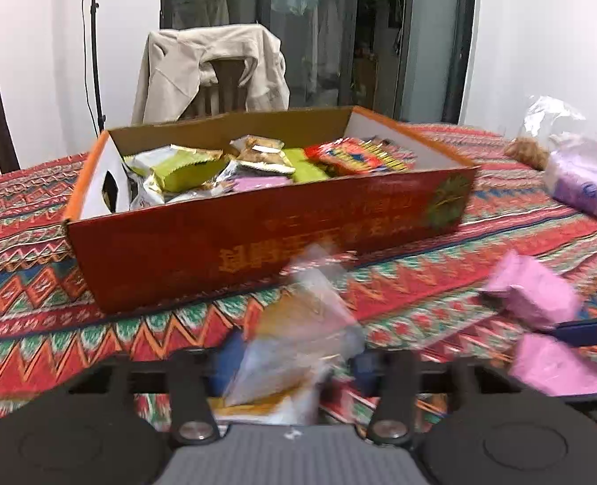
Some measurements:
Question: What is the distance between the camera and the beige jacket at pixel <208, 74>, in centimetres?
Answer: The beige jacket at pixel <208, 74> sits about 105.4 centimetres away.

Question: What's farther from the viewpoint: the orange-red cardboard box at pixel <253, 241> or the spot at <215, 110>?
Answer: Farther: the spot at <215, 110>

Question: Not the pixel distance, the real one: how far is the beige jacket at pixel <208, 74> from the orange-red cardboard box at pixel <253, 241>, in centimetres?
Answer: The distance is about 107.7 centimetres.

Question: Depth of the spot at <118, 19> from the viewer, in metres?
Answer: I'd estimate 1.222 metres.

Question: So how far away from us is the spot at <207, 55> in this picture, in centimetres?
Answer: Roughly 101.1 centimetres from the viewpoint.

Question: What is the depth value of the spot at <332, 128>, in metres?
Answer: That's 0.441 metres.

